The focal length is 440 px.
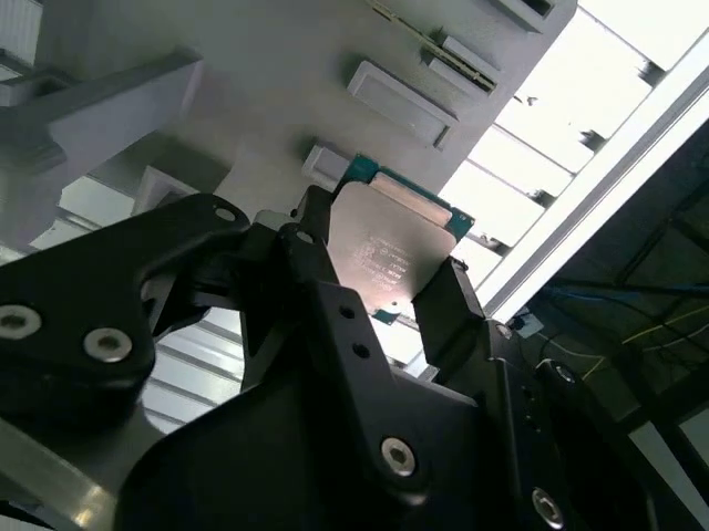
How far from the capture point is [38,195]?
0.112 m

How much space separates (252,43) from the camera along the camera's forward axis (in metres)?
0.214

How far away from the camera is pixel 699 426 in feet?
3.526

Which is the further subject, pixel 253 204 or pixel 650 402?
pixel 650 402

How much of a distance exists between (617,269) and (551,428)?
1.329 m

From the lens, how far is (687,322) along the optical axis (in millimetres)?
1315

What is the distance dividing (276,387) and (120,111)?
0.132m

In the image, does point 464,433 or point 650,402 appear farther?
point 650,402

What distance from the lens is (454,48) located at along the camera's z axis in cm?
19.0

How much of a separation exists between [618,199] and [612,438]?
8.08 inches

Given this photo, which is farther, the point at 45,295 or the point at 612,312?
the point at 612,312

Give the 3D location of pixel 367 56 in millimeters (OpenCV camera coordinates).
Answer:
(7, -102, 216)

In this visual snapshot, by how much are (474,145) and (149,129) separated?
163 mm

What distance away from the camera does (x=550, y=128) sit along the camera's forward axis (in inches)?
9.36

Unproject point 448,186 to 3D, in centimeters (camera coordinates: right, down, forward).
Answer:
(5.6, -4.5, 25.6)

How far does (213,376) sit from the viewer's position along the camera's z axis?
349 millimetres

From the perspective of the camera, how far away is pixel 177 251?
0.086 meters
